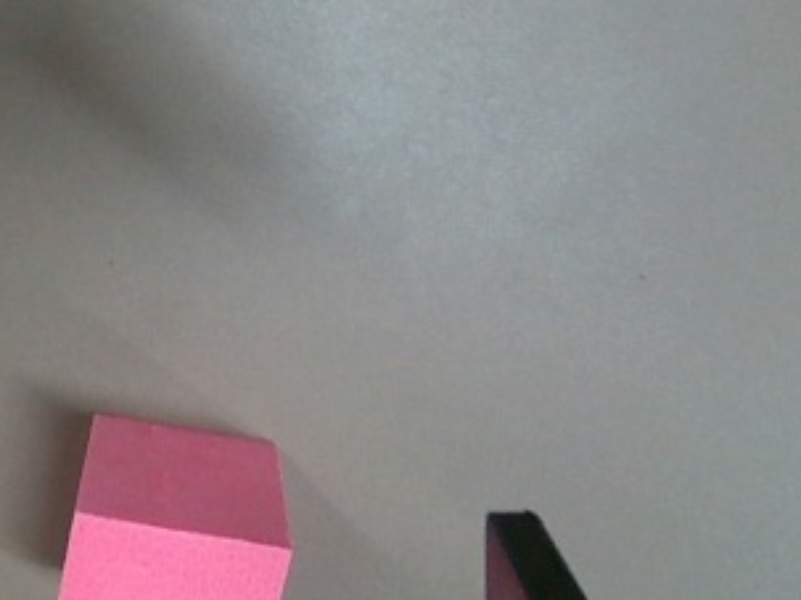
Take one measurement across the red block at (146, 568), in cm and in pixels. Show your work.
Real size ~ 6.0 cm
Opposite edges: (66, 554), (282, 594)
Size in the image = sqrt((282 - 66)**2 + (594 - 554)**2) = 220 px
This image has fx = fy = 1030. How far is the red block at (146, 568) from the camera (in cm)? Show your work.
Depth = focal length * real size / size in the image = 1030 * 6.0 / 220 = 28.1 cm
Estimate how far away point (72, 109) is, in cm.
30.4
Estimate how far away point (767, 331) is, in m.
0.336
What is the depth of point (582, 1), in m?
0.308
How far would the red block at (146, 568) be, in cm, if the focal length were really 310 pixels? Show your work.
Depth = focal length * real size / size in the image = 310 * 6.0 / 220 = 8.5 cm
